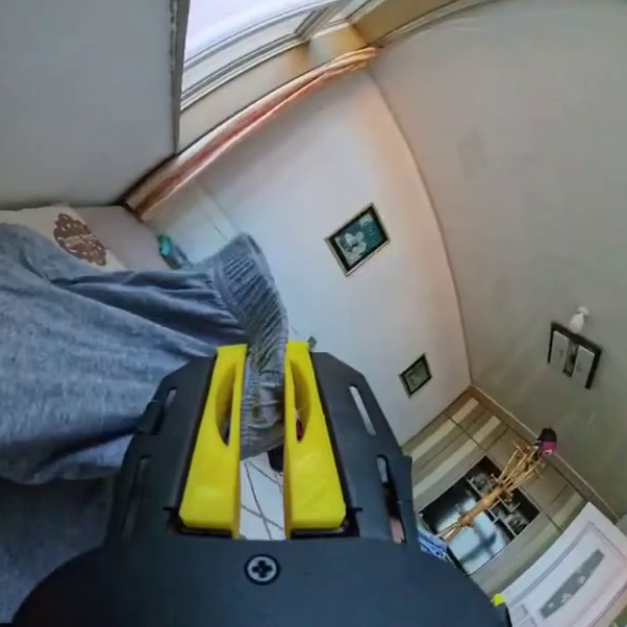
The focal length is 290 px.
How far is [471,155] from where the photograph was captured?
91.48 inches

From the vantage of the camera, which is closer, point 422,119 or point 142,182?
point 142,182

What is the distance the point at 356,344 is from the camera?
3317mm

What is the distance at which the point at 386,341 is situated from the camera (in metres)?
3.509

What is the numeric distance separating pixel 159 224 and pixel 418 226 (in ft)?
8.578

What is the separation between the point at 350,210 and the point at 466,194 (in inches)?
48.67

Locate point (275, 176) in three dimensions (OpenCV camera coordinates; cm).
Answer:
(-27.4, -113.9, 229.1)

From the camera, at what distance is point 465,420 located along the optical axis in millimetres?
4375

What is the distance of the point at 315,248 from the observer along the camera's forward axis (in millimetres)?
2690

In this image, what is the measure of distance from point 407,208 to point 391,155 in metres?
0.582

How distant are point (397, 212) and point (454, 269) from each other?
1.204 metres

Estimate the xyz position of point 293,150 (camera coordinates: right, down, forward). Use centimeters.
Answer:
(-11.6, -136.5, 227.0)

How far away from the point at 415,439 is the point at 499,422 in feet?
4.739

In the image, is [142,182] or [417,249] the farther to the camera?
[417,249]

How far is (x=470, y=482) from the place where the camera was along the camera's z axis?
12.157 feet

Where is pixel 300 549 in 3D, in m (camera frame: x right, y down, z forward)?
(0.000, 0.046, 0.046)

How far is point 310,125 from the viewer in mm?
2244

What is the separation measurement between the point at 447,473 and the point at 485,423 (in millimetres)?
1012

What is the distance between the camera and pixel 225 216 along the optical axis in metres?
2.230

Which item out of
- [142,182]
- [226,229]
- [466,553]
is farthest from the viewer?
[466,553]

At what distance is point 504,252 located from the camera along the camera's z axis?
2.739m

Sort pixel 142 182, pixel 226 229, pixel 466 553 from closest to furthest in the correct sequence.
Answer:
1. pixel 142 182
2. pixel 226 229
3. pixel 466 553

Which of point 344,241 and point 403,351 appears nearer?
point 344,241
